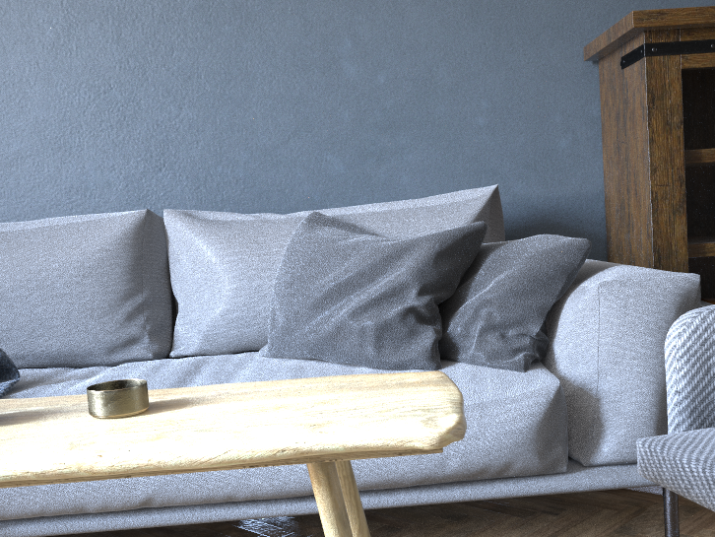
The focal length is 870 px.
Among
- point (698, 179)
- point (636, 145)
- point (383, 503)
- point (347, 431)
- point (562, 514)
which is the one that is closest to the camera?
point (347, 431)

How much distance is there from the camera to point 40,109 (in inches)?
98.5

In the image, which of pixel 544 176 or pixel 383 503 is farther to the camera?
pixel 544 176

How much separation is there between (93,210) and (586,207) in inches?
55.6

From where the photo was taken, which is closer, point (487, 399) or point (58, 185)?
point (487, 399)

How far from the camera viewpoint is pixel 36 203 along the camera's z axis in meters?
2.52

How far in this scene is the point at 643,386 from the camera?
163 centimetres

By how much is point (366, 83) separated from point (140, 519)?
139 cm

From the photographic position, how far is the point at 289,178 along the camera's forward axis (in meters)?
2.51

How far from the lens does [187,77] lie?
2.50 meters

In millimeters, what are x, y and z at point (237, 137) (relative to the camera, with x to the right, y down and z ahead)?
(-338, -370, 2505)

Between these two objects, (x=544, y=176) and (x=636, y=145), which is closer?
(x=636, y=145)

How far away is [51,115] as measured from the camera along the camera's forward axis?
8.22ft

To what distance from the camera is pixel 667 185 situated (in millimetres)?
2087

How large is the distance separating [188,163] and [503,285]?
112 centimetres

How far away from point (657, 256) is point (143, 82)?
4.83 feet

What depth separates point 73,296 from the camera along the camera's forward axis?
215cm

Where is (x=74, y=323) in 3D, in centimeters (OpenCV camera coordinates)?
(-68, 13, 215)

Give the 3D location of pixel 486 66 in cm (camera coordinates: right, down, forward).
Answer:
(37, -57, 249)

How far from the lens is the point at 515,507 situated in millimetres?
2115

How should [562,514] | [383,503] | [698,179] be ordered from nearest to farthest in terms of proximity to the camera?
[383,503], [562,514], [698,179]

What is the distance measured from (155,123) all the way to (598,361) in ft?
4.77

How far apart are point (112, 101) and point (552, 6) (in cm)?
127
